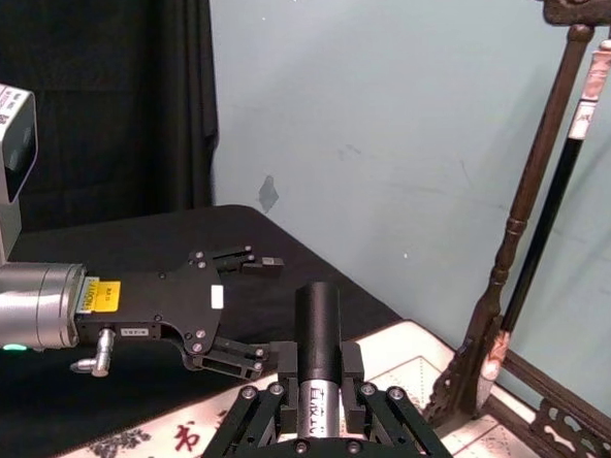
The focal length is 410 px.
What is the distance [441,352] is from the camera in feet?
1.494

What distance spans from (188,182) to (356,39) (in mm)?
511

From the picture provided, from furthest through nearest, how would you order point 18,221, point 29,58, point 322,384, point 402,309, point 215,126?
point 215,126, point 29,58, point 402,309, point 18,221, point 322,384

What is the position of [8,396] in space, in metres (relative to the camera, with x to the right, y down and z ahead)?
(-0.263, 0.149, 0.354)

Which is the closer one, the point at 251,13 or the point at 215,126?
the point at 251,13

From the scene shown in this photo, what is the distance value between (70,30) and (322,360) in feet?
2.688

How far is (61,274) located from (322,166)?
41.8cm

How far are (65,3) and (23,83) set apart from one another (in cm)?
15.9

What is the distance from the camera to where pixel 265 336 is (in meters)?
0.461

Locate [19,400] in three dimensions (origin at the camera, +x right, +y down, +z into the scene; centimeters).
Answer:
(-25.2, 15.2, 35.2)

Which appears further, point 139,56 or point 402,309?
point 139,56

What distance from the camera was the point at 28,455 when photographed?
0.309 metres

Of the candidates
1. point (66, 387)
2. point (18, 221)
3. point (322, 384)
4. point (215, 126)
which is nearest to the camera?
point (322, 384)

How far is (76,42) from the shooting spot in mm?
733

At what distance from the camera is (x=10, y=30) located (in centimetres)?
66.9

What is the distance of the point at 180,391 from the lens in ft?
1.228

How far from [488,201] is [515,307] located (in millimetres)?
159

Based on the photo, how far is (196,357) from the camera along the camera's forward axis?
0.269m

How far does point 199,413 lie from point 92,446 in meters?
0.086

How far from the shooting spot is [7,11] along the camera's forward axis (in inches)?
25.92

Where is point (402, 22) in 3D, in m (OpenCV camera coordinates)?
(0.109, -0.234, 0.456)

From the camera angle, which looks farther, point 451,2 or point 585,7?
point 451,2

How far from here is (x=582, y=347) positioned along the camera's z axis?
1.162ft
